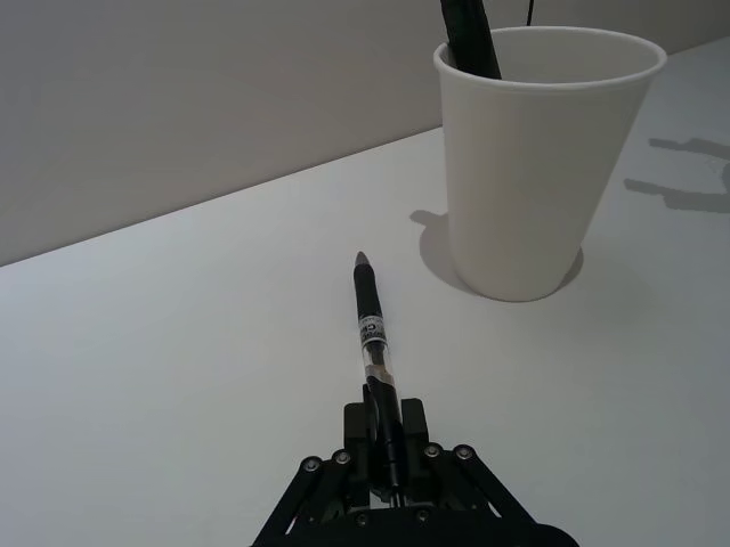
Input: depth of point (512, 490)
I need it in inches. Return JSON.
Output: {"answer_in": 6.5}
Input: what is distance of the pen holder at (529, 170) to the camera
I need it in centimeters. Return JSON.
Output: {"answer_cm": 17.5}
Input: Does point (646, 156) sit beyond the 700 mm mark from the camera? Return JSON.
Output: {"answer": false}
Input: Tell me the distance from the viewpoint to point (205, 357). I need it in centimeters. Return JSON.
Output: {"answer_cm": 22.2}
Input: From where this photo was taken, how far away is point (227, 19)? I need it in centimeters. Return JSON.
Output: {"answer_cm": 27.2}
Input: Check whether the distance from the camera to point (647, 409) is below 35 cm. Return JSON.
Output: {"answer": true}
